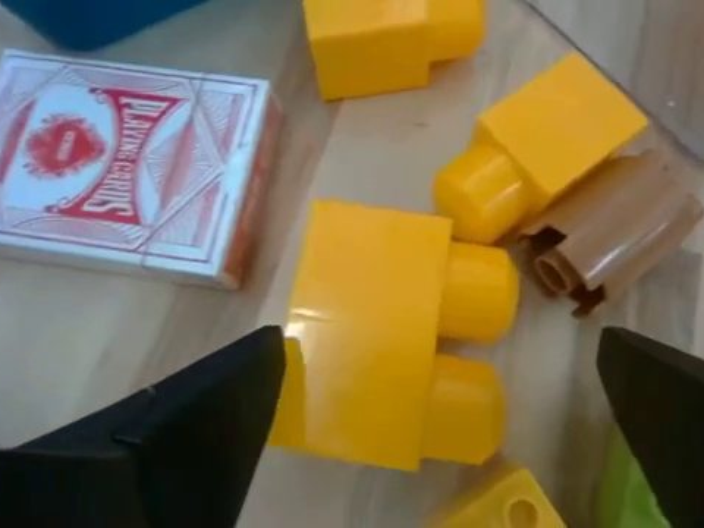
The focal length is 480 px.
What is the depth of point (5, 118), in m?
0.148
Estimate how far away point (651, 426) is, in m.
0.088
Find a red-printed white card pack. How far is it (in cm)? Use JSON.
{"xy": [112, 167], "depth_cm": 14.2}
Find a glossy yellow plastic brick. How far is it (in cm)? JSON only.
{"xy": [565, 122], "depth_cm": 13.2}
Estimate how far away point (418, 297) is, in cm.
11.6
